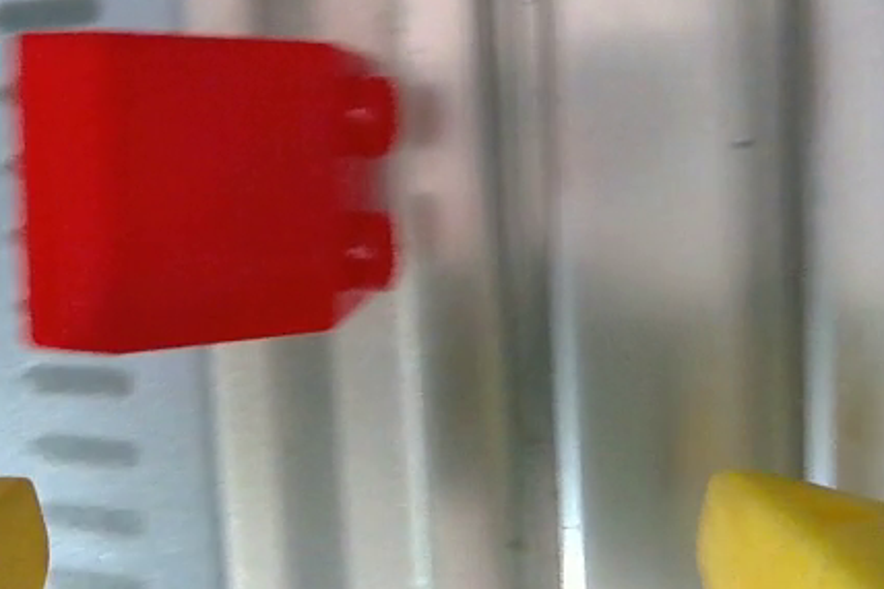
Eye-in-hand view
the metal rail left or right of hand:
right
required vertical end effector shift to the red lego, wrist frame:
up 1.4 inches
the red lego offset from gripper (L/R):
left 0.8 inches
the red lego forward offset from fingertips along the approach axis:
0.5 inches
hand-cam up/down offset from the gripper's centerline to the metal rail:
up 1.5 inches
